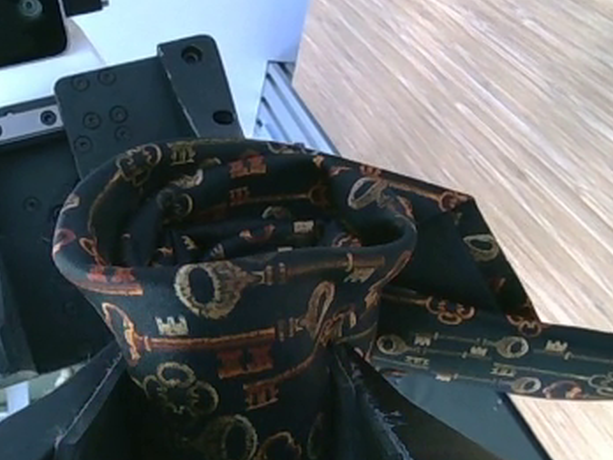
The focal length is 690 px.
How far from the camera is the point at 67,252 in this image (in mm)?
109

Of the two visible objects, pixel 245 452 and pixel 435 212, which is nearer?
pixel 245 452

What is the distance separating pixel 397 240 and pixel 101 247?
51mm

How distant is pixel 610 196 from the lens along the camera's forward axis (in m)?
0.352

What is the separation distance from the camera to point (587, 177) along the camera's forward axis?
364 mm

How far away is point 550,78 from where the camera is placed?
15.24 inches

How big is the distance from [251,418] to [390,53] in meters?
0.474

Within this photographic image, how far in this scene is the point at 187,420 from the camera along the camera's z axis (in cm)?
9.2

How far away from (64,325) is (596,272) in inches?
10.53

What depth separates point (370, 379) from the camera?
0.115 meters

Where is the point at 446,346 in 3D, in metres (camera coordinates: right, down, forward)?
(0.030, 0.025, 0.151)

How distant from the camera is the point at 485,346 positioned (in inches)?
5.92

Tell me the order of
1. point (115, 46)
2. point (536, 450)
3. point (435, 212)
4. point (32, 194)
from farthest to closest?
point (115, 46) > point (536, 450) > point (32, 194) > point (435, 212)

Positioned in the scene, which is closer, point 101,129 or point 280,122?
point 101,129

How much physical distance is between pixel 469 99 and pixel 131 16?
0.406m

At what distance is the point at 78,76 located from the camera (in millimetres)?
231

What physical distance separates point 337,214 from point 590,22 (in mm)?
277

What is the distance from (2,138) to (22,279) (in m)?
0.050

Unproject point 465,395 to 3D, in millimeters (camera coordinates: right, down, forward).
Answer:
(103, 108, 454)

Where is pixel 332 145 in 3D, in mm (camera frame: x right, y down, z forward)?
(22, -77, 647)

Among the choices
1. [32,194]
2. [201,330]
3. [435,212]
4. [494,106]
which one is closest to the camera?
[201,330]

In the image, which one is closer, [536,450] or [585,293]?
[585,293]

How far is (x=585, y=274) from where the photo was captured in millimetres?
366
